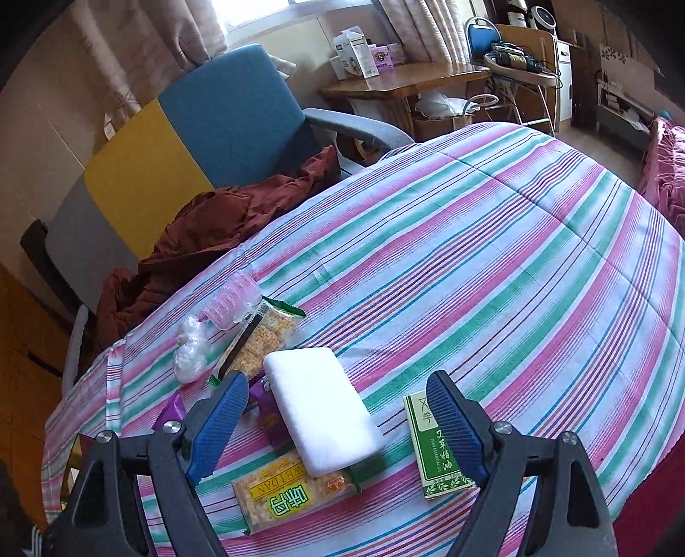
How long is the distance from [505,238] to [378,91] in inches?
25.61

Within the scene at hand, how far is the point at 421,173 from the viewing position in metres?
0.325

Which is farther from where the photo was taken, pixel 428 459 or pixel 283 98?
pixel 283 98

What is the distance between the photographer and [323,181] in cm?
49.2

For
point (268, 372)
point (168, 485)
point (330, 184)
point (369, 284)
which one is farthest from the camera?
point (330, 184)

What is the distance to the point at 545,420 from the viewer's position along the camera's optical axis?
0.430ft

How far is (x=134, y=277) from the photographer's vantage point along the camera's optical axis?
1.500 ft

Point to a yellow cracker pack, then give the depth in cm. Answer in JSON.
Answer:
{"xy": [291, 492], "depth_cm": 15.1}

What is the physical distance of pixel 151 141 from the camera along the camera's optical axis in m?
0.561

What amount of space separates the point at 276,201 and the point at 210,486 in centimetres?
43.8

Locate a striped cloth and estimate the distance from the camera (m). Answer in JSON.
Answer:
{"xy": [492, 266], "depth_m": 0.216}

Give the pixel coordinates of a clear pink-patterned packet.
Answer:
(233, 300)

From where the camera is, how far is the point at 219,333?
0.287 metres

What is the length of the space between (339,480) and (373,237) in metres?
0.239

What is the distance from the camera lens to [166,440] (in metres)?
0.061

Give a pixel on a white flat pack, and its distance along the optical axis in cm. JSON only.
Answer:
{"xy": [321, 406], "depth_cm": 16.4}

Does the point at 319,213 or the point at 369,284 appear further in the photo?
the point at 319,213

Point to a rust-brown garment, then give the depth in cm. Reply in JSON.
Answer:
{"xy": [205, 231], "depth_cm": 43.4}

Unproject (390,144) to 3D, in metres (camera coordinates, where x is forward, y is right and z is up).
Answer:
(0.451, 0.105, 0.309)

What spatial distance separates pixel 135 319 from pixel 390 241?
19.65 inches

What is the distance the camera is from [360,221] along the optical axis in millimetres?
308

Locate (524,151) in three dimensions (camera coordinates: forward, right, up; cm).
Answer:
(29.0, 29.8, 23.6)
